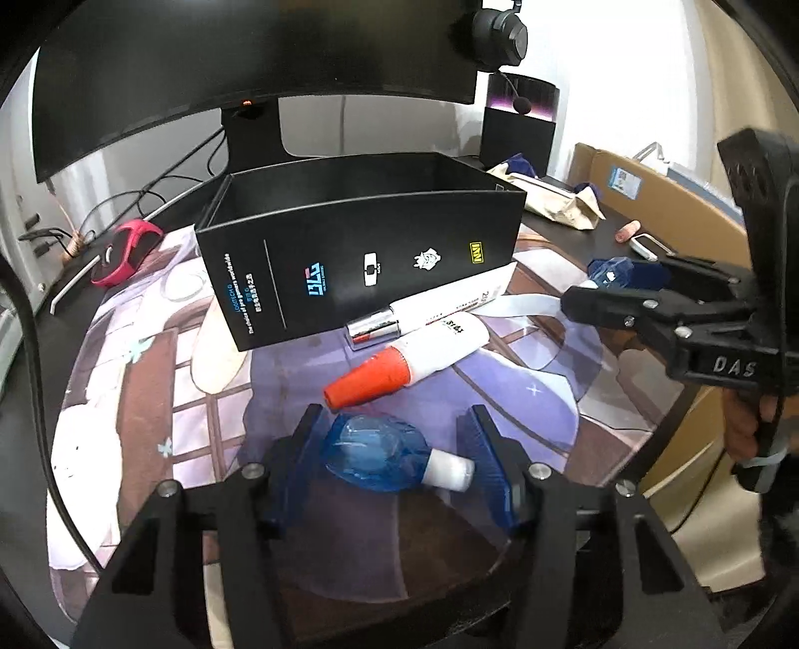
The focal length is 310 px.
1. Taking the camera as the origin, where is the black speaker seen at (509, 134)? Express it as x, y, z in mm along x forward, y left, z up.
(419, -190, 339)
